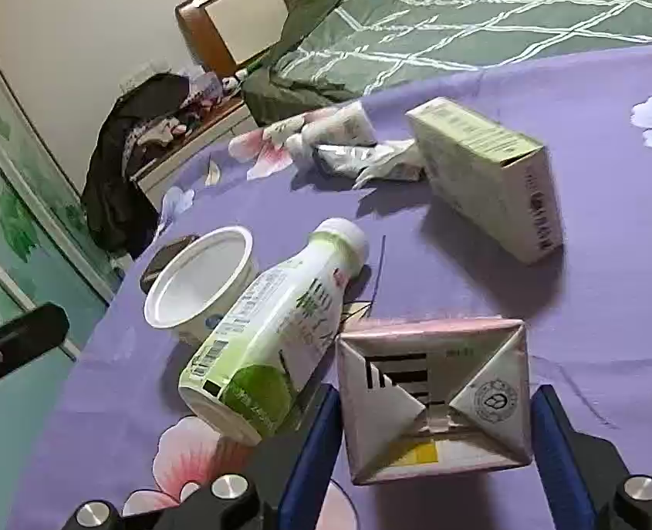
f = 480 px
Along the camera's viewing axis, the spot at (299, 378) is 0.25 m out.
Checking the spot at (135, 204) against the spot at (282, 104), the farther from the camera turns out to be the spot at (135, 204).
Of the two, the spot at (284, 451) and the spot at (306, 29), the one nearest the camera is the spot at (284, 451).
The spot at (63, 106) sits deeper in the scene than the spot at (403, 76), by 0.88 m.
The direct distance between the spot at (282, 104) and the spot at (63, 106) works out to 1.21 m.
